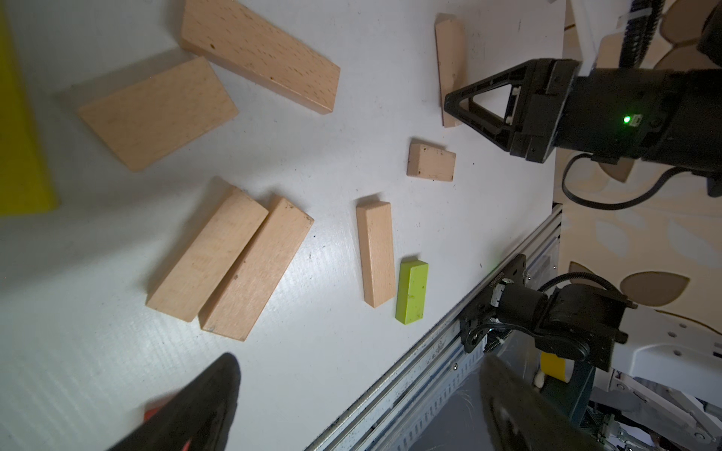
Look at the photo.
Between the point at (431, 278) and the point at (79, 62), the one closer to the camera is the point at (79, 62).
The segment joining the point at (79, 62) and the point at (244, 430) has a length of 22.7 cm.
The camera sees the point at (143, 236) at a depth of 13.4 cm.
